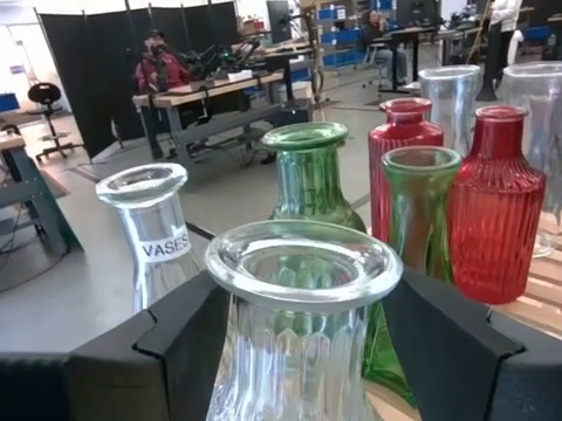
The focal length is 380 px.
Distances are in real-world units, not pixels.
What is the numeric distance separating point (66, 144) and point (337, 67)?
4.215m

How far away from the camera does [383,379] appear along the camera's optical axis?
0.693ft

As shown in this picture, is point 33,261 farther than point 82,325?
Yes

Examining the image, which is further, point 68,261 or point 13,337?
point 68,261

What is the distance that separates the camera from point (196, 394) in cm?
7.2

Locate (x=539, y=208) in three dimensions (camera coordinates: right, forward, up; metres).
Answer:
(0.164, 0.241, 0.001)

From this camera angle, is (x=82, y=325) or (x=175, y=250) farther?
(x=82, y=325)

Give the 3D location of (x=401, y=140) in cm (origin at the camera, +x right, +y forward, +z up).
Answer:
(8.0, 25.4, 4.6)

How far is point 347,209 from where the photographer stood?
231 millimetres

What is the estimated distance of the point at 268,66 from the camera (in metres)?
3.971

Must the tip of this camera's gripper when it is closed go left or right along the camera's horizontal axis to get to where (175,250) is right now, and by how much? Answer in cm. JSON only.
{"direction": "left", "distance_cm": 5.0}

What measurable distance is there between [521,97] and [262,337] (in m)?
0.269

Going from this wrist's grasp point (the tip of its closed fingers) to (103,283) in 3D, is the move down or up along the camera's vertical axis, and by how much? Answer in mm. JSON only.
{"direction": "down", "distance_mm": 432}

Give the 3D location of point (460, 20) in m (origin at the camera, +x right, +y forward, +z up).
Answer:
(2.445, 5.168, 2.592)

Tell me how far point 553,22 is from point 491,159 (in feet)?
18.762

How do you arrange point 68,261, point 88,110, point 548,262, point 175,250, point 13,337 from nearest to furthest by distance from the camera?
point 175,250 < point 548,262 < point 13,337 < point 68,261 < point 88,110

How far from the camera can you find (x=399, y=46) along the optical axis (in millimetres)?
5642

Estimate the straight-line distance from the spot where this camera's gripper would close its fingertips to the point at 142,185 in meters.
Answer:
0.072

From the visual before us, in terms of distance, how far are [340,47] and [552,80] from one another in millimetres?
6061

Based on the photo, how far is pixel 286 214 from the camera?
22.9 cm

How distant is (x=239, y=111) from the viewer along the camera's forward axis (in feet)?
12.574

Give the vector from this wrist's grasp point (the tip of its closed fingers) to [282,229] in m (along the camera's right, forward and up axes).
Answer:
(-0.008, 0.006, 0.014)

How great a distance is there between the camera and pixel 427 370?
0.079m

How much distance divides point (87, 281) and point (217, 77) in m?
2.212

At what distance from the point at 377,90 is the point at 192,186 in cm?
344.2

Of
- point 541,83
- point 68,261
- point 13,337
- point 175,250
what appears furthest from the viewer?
point 68,261

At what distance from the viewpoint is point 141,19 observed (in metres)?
4.512
